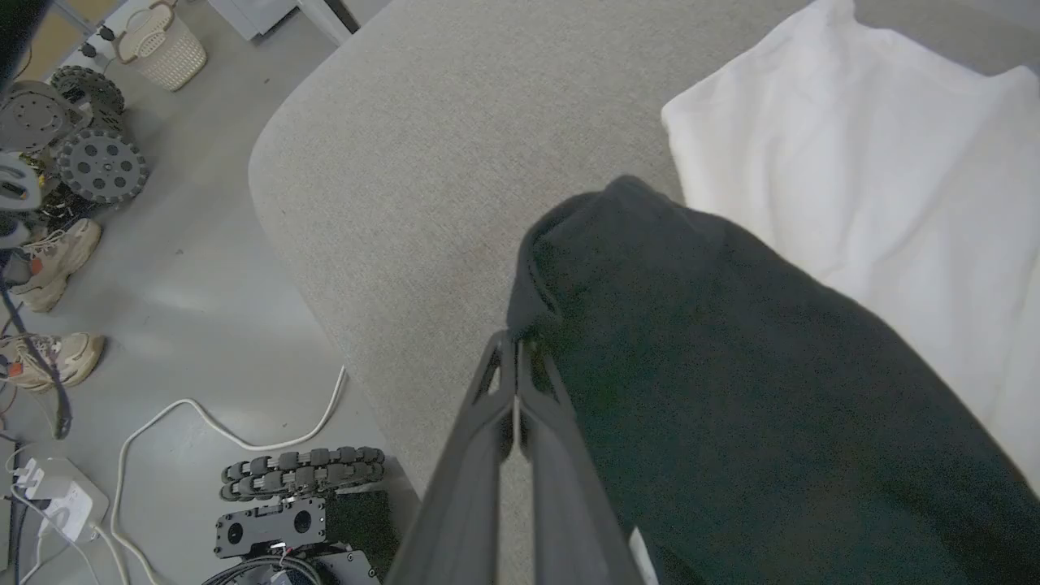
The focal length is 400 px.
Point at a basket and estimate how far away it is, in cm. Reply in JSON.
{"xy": [160, 49], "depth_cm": 99.3}
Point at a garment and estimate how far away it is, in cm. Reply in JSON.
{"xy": [799, 464], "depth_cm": 17.3}
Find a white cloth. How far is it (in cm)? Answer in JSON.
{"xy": [854, 145], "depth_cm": 21.3}
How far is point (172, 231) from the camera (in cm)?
90.6
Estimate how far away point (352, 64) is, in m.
0.374
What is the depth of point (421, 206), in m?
0.287
